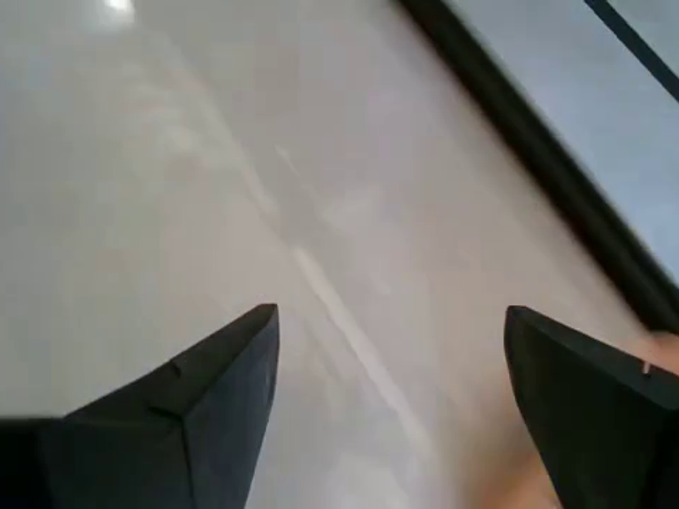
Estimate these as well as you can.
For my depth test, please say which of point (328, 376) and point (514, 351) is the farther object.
point (328, 376)

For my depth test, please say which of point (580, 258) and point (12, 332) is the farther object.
point (580, 258)

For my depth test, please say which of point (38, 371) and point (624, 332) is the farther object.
point (624, 332)

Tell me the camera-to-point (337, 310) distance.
0.259 meters

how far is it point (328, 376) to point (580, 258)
0.172 meters

